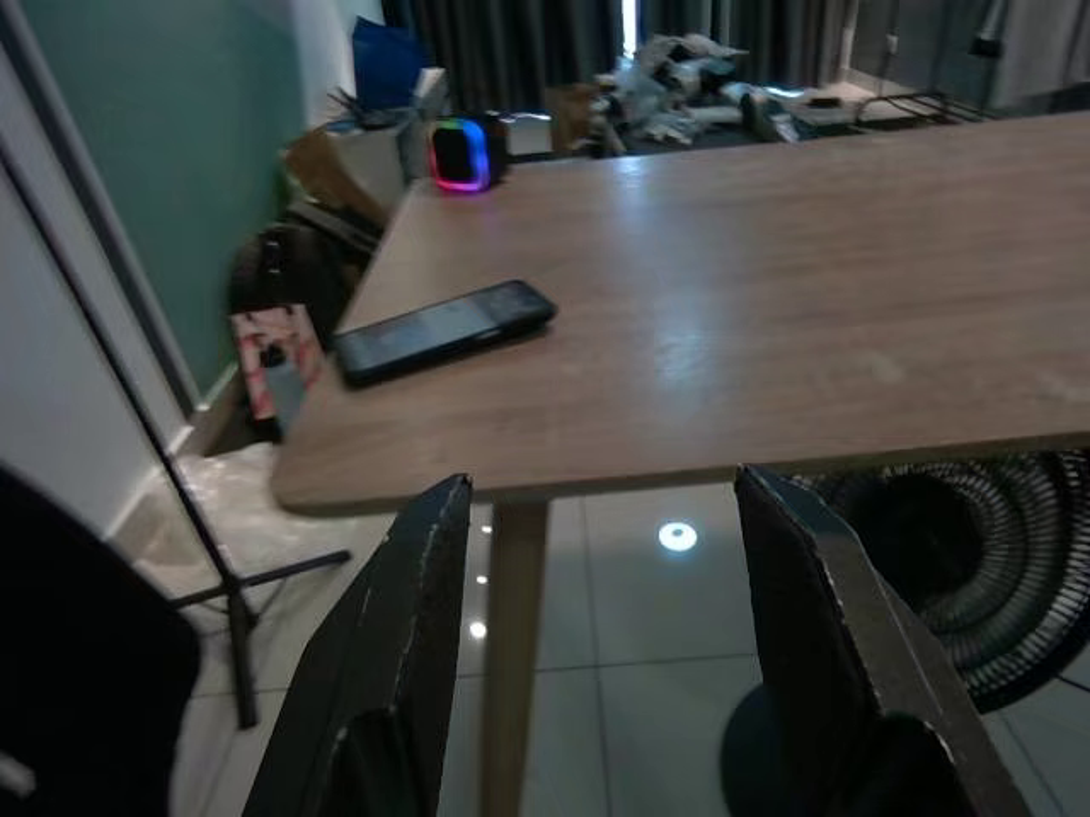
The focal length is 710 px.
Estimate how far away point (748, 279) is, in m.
0.521
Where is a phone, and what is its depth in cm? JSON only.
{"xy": [436, 332], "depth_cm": 46.7}
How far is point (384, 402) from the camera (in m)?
0.424
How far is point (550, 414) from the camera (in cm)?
39.5
